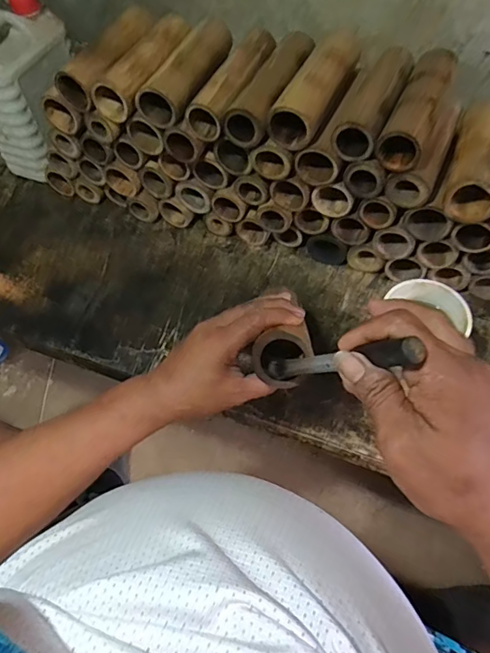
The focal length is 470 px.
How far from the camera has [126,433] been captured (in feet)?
1.350

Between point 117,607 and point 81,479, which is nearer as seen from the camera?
point 117,607

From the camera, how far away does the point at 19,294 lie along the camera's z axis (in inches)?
28.02

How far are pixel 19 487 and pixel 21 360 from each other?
98.1 centimetres

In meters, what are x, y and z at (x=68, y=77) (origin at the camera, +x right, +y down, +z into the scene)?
(-0.225, -0.316, 0.599)

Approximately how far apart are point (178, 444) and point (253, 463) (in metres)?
0.177

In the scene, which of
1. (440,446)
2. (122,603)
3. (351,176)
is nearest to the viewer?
(440,446)

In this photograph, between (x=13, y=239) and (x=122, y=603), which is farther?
(x=13, y=239)

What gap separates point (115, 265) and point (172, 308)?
137mm

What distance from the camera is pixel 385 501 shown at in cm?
100.6

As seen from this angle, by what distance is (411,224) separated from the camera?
60.5cm

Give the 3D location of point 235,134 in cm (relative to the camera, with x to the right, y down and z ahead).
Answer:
(-1.1, -23.0, 56.7)

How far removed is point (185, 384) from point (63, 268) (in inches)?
16.40

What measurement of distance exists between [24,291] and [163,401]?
16.24 inches

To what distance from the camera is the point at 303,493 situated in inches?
41.32

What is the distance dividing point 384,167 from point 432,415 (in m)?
0.381

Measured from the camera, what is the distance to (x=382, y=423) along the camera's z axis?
250mm

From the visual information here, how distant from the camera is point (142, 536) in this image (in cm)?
33.5

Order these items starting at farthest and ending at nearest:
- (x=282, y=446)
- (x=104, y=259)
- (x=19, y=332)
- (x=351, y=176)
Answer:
(x=282, y=446)
(x=104, y=259)
(x=19, y=332)
(x=351, y=176)

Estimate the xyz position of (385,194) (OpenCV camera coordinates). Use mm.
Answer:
(169, -159, 569)

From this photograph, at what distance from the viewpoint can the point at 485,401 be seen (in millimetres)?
238

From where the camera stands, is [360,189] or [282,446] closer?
[360,189]

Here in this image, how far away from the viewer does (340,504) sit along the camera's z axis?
3.332ft
